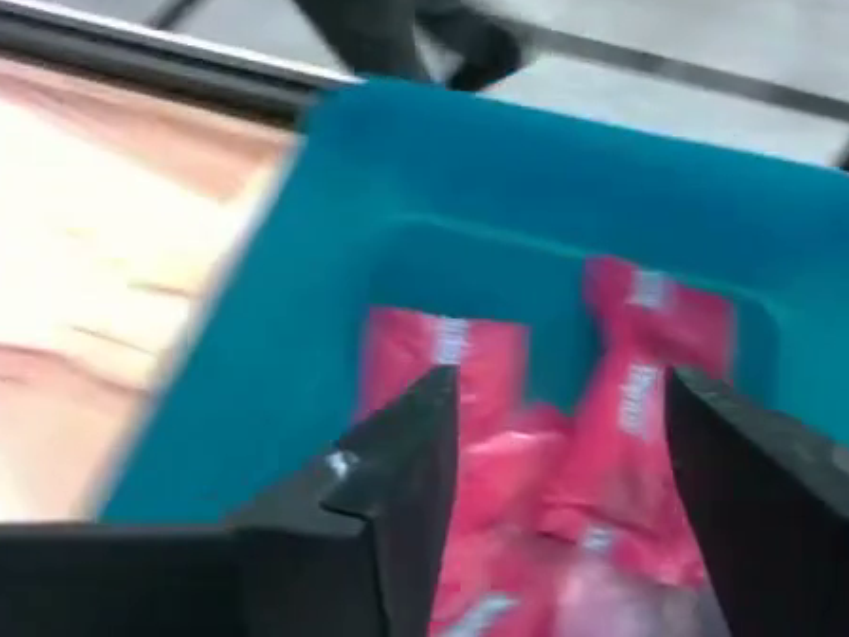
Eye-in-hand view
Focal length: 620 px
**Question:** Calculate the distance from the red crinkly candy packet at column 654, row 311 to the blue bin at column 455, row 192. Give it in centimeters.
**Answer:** roughly 9.0 centimeters

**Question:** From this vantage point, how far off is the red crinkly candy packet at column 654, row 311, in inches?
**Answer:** Roughly 9.3 inches.

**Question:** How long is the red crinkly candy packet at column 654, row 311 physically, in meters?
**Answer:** 0.059 meters, roughly.

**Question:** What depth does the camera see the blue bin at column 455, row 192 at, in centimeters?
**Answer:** I'd say 24.3 centimeters.

